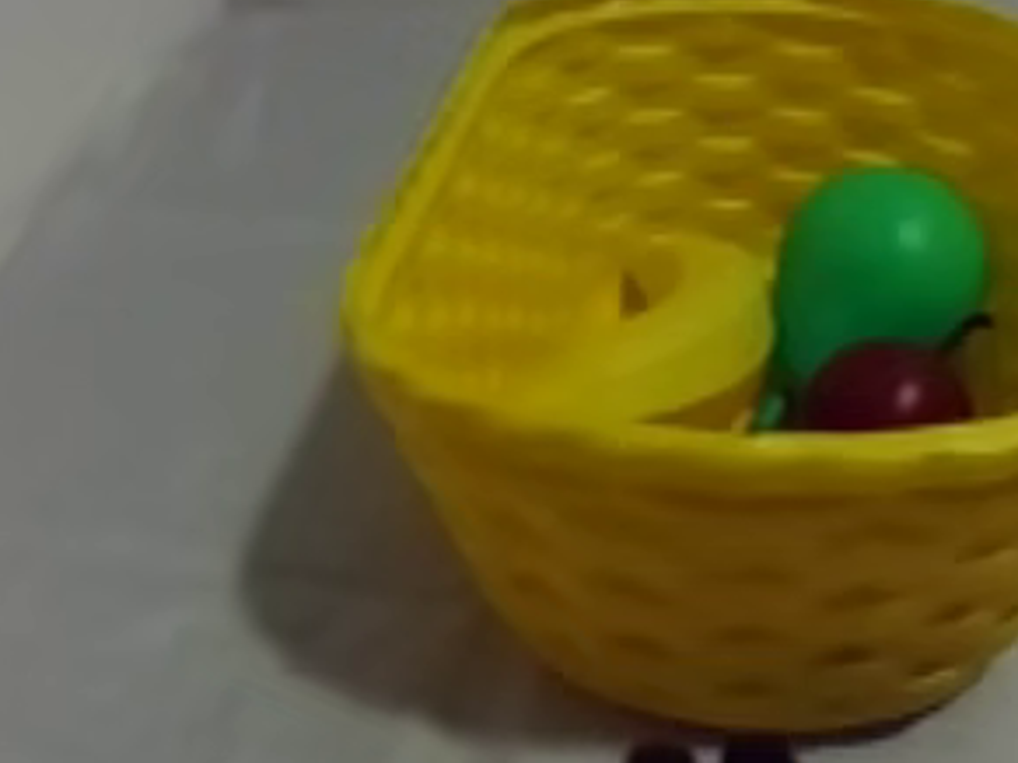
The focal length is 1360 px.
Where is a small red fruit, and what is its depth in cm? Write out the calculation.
Pixel: (890, 390)
Opposite edges: (809, 386), (963, 386)
Apparent size = 963 - 809 = 154 px
Actual size ≈ 4.3 cm
Depth = focal length × actual size / apparent size = 1360 × 4.3 / 154 = 38.0 cm
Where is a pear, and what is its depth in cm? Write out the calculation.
Pixel: (876, 260)
Opposite edges: (774, 295), (981, 231)
Apparent size = √((981 - 774)² + (295 - 231)²) = 217 px
Actual size ≈ 6.8 cm
Depth = focal length × actual size / apparent size = 1360 × 6.8 / 217 = 42.6 cm
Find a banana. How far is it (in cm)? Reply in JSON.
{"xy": [676, 337], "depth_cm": 39.8}
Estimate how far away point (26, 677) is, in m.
0.361
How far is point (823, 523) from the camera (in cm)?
27.0
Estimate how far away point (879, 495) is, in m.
0.264
